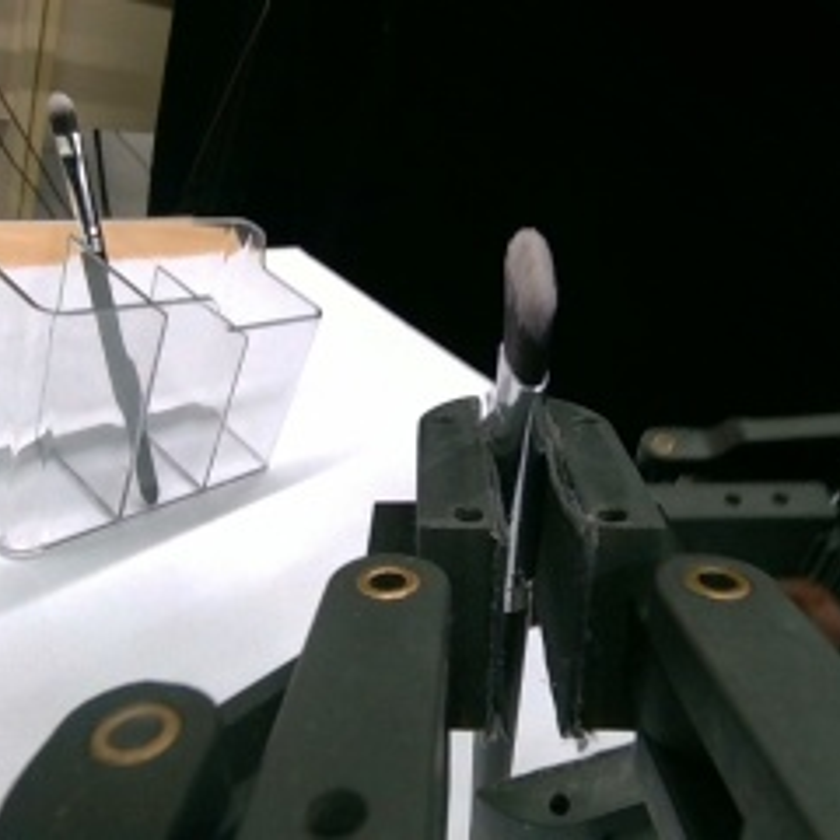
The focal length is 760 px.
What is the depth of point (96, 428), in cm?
25.9
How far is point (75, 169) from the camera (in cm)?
26.5
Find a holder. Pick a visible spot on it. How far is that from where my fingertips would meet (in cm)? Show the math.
Where the fingertips would meet: pixel (495, 470), depth ≈ 11.4 cm
Holder: pixel (124, 362), depth ≈ 25.1 cm
Forward = object depth − fingertip depth = 25.1 − 11.4 = 13.7 cm
Right of the fingertips ≈ -11.1 cm
Down from the fingertips ≈ -2.7 cm
Straight-line distance = √(forward² + right² + down²) = √(13.7² + (-11.1)² + (-2.7)²) = 17.8 cm
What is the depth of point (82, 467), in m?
0.265
